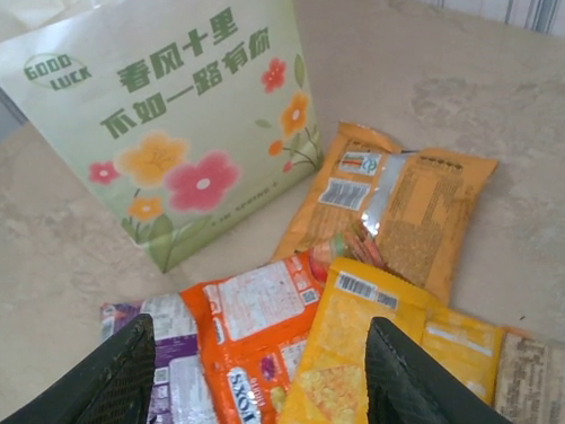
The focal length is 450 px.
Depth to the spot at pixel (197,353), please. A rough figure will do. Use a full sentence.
From where the picture was taken, the spot at pixel (197,353) is about 0.35 m away.

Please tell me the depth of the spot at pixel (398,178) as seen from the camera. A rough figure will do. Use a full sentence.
In this image, the depth of the spot at pixel (398,178) is roughly 0.40 m.

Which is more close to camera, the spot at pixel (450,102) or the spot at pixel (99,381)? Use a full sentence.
Measured from the camera, the closer of the spot at pixel (450,102) and the spot at pixel (99,381) is the spot at pixel (99,381).

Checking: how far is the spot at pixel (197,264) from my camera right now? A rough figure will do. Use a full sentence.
The depth of the spot at pixel (197,264) is 0.44 m.

